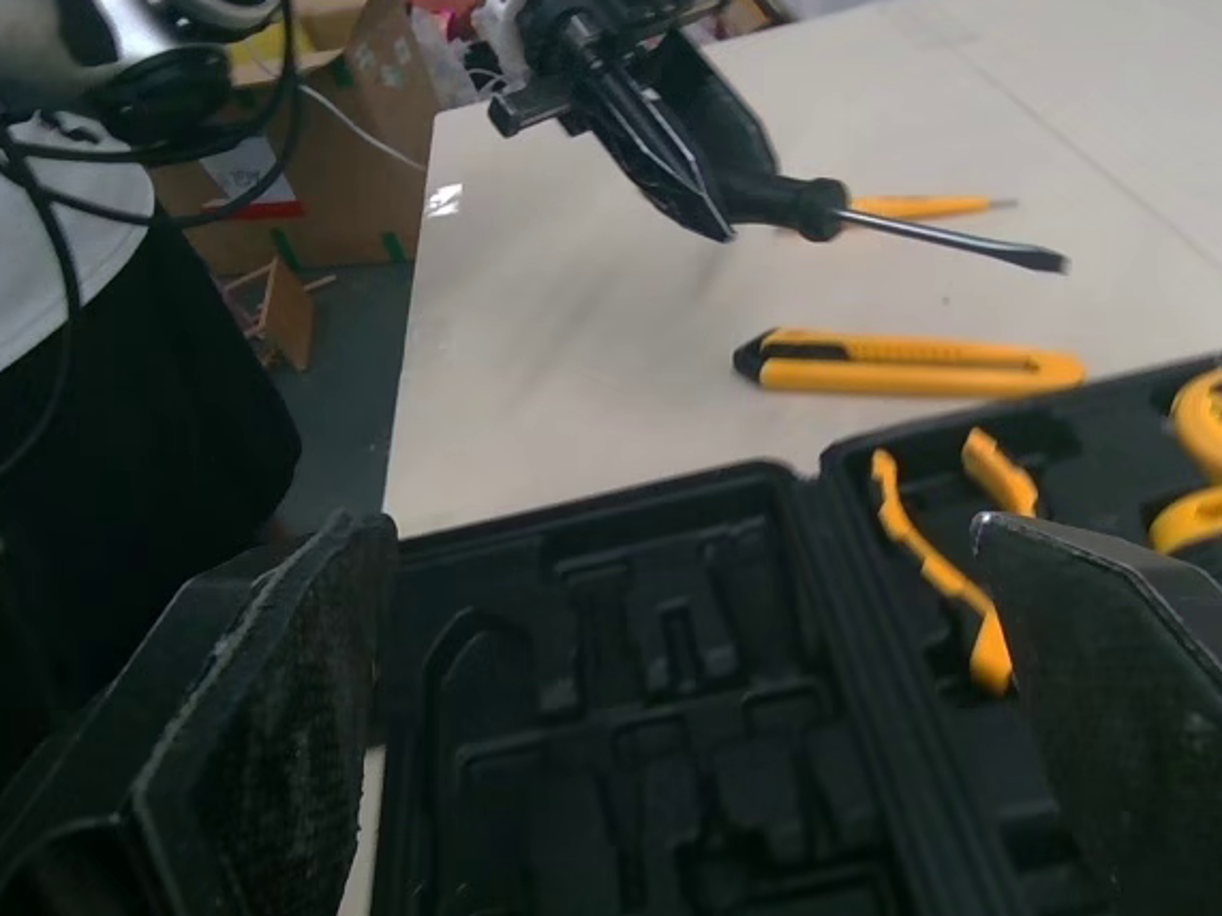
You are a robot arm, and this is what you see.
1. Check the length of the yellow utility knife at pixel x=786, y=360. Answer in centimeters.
approx. 14.1 centimeters
